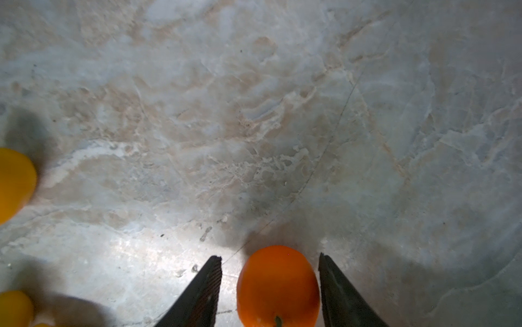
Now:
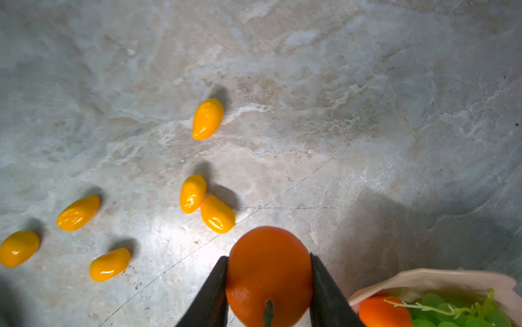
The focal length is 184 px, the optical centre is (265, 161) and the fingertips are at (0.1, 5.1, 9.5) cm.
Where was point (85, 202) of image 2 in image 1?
out of view
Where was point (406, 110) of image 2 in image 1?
[386, 132]
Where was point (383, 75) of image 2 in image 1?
[344, 70]
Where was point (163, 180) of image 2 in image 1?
out of view
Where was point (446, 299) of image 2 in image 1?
out of view
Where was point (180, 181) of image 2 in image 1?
out of view
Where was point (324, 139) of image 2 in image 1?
[249, 194]
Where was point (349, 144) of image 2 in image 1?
[294, 199]
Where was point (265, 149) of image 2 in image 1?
[141, 223]
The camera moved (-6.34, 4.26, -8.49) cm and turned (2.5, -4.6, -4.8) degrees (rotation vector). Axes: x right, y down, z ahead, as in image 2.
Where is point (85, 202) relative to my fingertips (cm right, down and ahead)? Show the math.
Same point in image 1: out of view, so can't triangulate
Estimated depth ≈ 18.5 cm
Right of the camera ≈ -18.2 cm
Down from the camera ≈ 3.8 cm
Offset = (right, down, depth) - fingertips = (-18.2, 3.8, 18.5) - (0.1, 5.1, 9.5) = (-18.3, -1.3, 9.0) cm
Between the fingers? no
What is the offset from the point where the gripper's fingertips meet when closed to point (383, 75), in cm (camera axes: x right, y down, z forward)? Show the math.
Same point in image 1: (344, 70)
Lens distortion: small, but non-square pixels can throw off triangulation
Estimated depth ≈ 18.1 cm
Right of the camera ≈ 11.7 cm
Down from the camera ≈ -7.9 cm
Offset = (right, down, depth) - fingertips = (11.7, -7.9, 18.1) - (0.1, 5.1, 9.5) = (11.6, -13.0, 8.6) cm
Between the fingers? no
